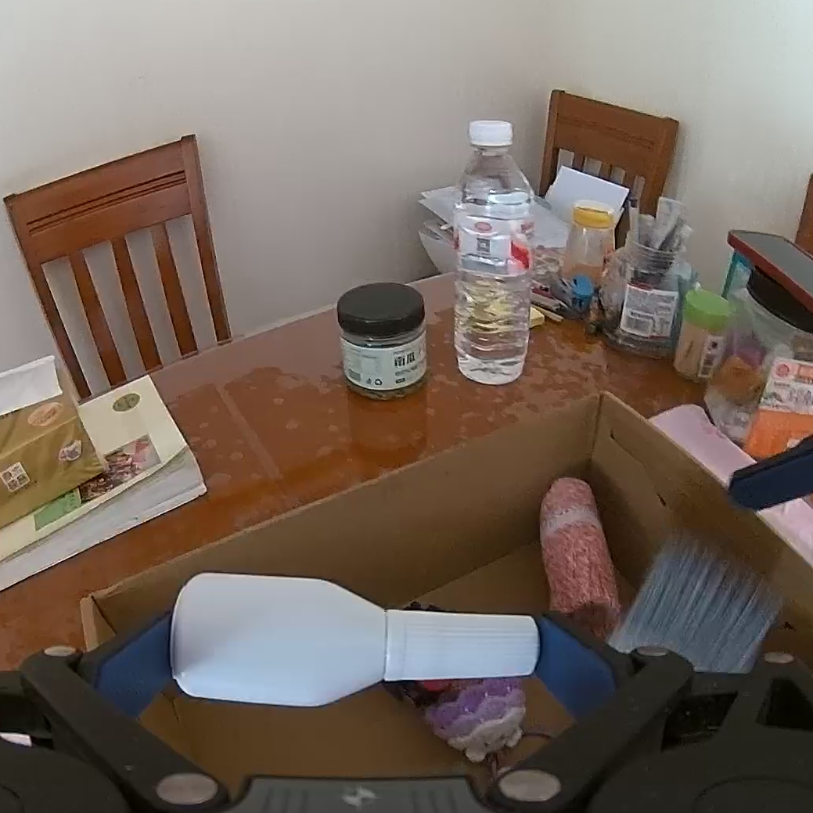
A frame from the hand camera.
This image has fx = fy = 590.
At which pixel can you see a white bottle, and how far away, in cm?
(334, 639), 13.3 cm
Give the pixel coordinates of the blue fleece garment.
This photo doesn't show any blue fleece garment.
Where in the image can you see a tissue box?
(9, 465)
